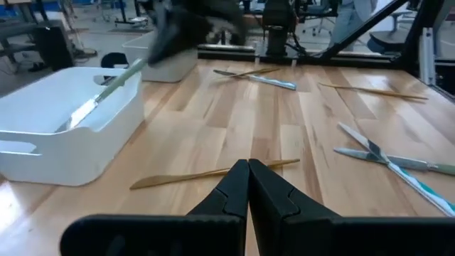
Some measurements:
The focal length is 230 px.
Q: How much more forward travel do the fingers need to be level with the bronze knife at pixel 213,173? Give it in cm.
A: roughly 16.3 cm
Q: Exercise: find the lateral displacement from the fingertips to the bronze knife at pixel 213,173. Give it in cm.
A: left: 3.0 cm
Q: Vertically, in the tool's frame, how far is it from the tool tip's line to the bronze knife at pixel 213,173? Give it in cm.
A: down: 9.8 cm
